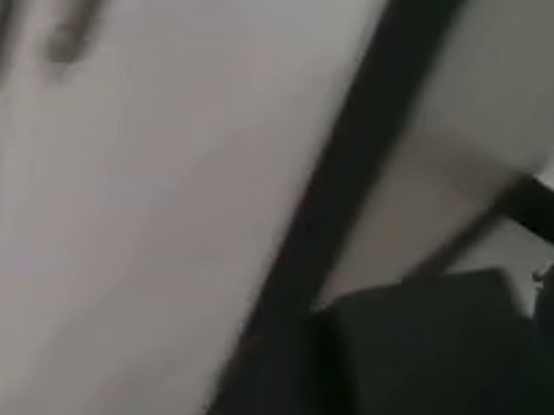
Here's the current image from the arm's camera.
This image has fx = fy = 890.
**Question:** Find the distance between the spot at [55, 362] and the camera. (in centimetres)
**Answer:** roughly 43.2 centimetres

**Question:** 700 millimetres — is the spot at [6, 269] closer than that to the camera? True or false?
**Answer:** true

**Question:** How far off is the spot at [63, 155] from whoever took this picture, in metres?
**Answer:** roughly 0.367 metres

